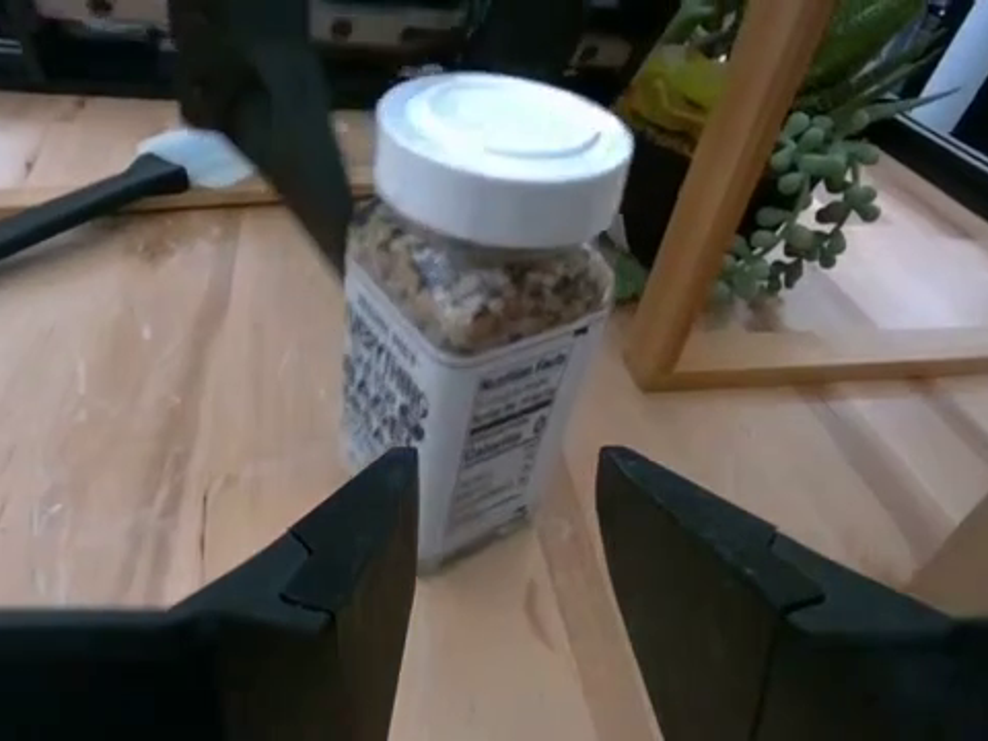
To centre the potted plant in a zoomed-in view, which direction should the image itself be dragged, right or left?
left
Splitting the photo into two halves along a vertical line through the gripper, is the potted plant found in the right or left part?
right
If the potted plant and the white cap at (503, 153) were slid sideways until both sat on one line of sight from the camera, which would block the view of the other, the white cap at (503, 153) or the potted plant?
the white cap
